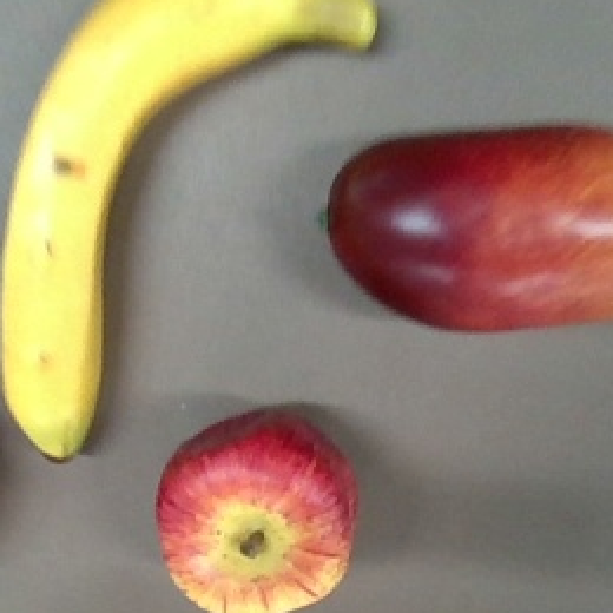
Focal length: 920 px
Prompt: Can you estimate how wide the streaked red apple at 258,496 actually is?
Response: Somewhere near 2.7 inches.

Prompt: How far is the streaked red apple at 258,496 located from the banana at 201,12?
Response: That's roughly 6.0 inches.

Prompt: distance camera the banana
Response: The camera is 11.2 inches from the banana.

